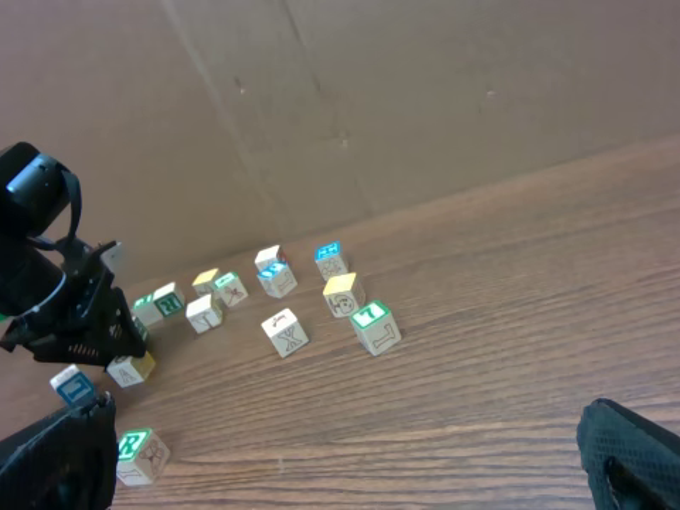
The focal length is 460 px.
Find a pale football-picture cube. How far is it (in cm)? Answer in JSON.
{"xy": [282, 326], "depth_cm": 43.1}
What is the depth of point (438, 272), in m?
0.467
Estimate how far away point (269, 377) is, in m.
0.422
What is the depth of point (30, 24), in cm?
59.2
